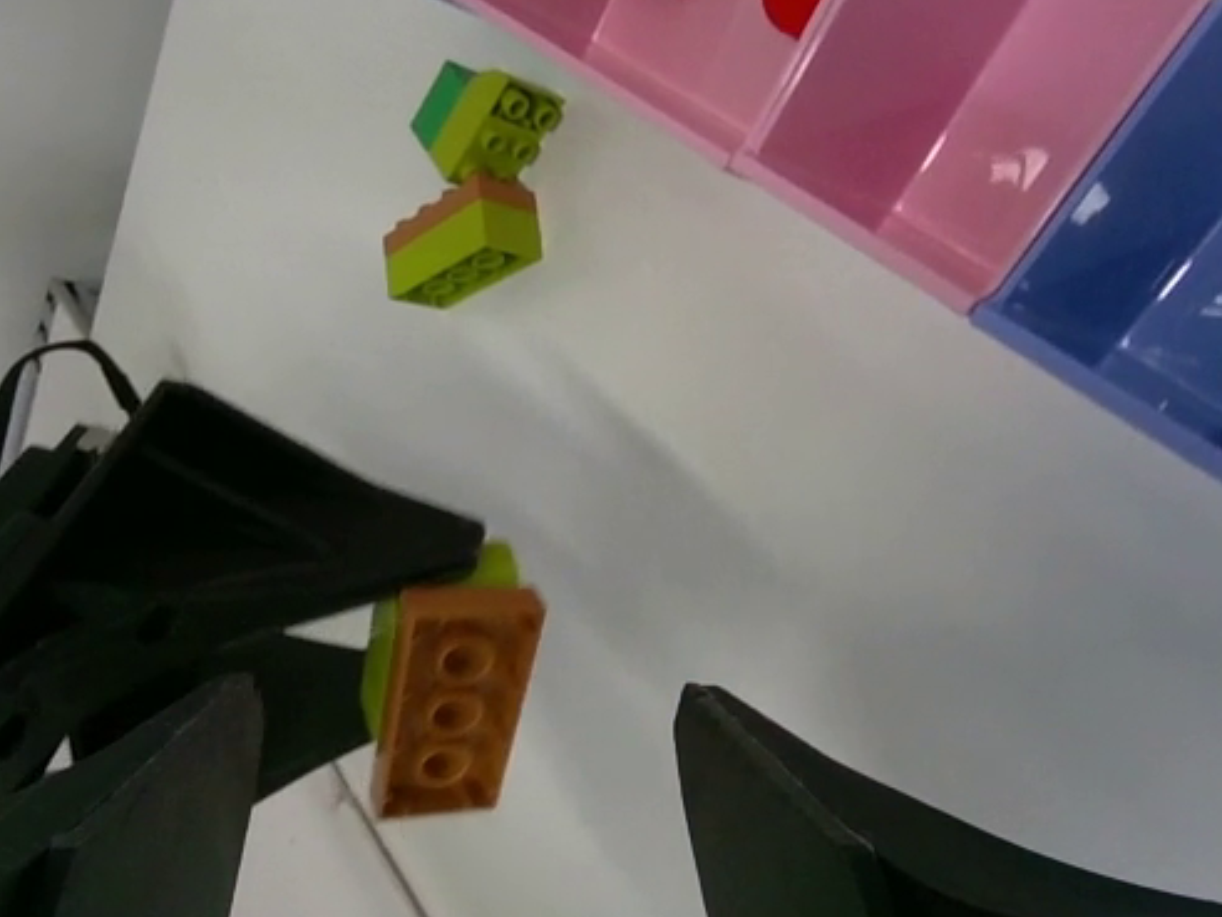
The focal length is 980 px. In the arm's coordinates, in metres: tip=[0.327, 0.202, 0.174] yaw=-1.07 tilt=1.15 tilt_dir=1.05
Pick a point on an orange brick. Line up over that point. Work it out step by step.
Orange brick: pixel (465, 637)
Going straight down, the gripper lands at: (967, 650)
Gap right in the image: about -0.052 m
Gap up in the image: about 0.007 m
Image right, in the arm's axes = (cos(yaw), sin(yaw)) = (cos(-1.07), sin(-1.07)) = (0.480, -0.877)
Image up, in the arm's axes = (-sin(yaw), cos(yaw)) = (0.877, 0.480)
Move = gap right * image right + gap up * image up = -0.052 * (0.480, -0.877) + 0.007 * (0.877, 0.480) = (-0.019, 0.049) m
New position = tip + move = (0.327, 0.202) + (-0.019, 0.049) = (0.308, 0.251) m
Distance to move = sqrt((-0.019)^2 + 0.049^2) = 0.053 m
Lined up before the move (within 0.02 m)? 0.053 >= 0.02, so no
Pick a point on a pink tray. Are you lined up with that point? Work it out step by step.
Pink tray: pixel (954, 88)
Going straight down, the gripper lands at: (967, 650)
Gap right in the image: about 0.007 m
Gap up in the image: about 0.152 m
Image right, in the arm's axes = (cos(yaw), sin(yaw)) = (cos(-1.07), sin(-1.07)) = (0.480, -0.877)
Image up, in the arm's axes = (-sin(yaw), cos(yaw)) = (0.877, 0.480)
Move = gap right * image right + gap up * image up = 0.007 * (0.480, -0.877) + 0.152 * (0.877, 0.480) = (0.137, 0.067) m
New position = tip + move = (0.327, 0.202) + (0.137, 0.067) = (0.464, 0.269) m
Distance to move = sqrt(0.137^2 + 0.067^2) = 0.153 m
Lined up (within 0.02 m)? 0.153 >= 0.02, so no
